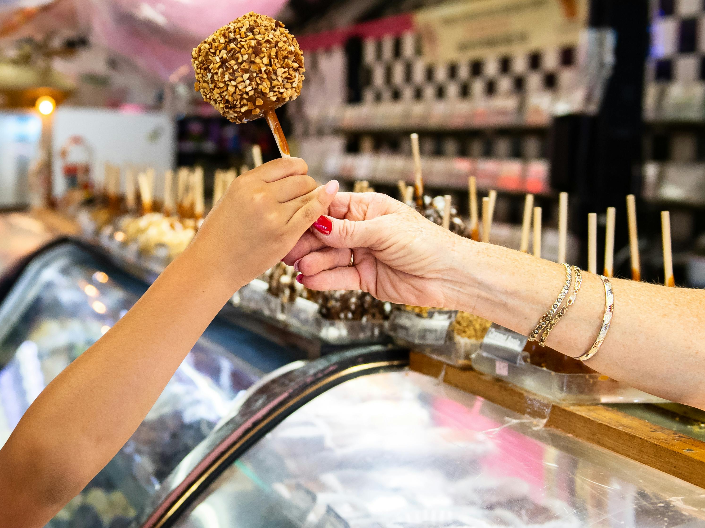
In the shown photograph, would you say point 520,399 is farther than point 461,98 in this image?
No

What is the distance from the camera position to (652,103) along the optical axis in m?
4.92

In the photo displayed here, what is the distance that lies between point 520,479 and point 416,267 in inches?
15.1

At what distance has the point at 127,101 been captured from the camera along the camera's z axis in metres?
4.61

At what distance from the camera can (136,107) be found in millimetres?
7163

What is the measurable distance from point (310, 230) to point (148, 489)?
968 millimetres

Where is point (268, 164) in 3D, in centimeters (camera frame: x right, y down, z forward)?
(-10, -11, 94)

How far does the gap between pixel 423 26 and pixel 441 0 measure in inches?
9.3

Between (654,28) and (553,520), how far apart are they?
15.3 feet

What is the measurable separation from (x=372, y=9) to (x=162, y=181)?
2.75 meters

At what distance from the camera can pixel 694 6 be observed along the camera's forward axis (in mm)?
5095

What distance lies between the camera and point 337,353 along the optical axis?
5.68 feet

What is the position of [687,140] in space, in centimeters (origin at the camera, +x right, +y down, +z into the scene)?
(194, -72, 507)

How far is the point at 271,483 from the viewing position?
1.53 metres

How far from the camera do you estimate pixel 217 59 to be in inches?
42.0

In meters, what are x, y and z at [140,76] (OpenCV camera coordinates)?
(-1.10, -0.97, 4.24)

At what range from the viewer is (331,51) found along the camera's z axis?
26.8ft

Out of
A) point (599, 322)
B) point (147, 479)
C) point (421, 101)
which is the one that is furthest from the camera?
point (421, 101)

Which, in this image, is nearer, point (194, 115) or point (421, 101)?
point (421, 101)

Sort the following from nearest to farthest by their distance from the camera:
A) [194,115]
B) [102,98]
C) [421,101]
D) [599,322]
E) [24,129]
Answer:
[599,322] → [102,98] → [24,129] → [421,101] → [194,115]

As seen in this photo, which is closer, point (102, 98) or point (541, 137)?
point (102, 98)

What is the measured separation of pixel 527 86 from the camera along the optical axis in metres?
6.06

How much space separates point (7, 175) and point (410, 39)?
3.48m
